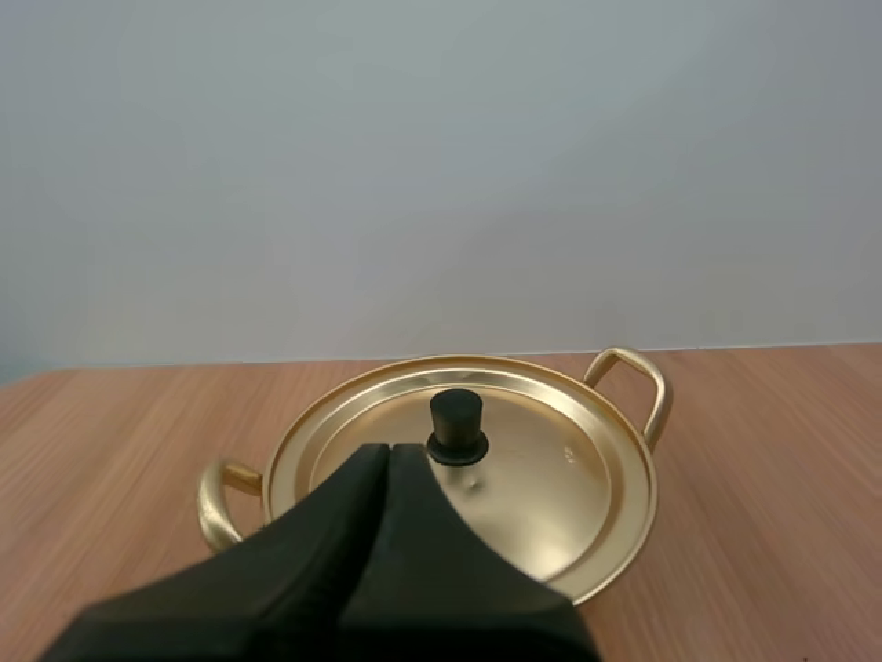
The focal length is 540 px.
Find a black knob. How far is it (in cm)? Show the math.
Position in the image: (458, 442)
Edge pixels: (458, 388), (458, 465)
Apparent size = 465 − 388 = 77 px
Physical size ≈ 3.3 cm
Depth = focal length × physical size ÷ apparent size = 540 × 3.3 ÷ 77 = 23.1 cm
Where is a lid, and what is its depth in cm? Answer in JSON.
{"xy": [558, 495], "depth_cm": 21.9}
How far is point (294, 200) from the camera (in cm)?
38.2
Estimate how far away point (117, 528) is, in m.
0.296
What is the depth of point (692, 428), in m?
0.345
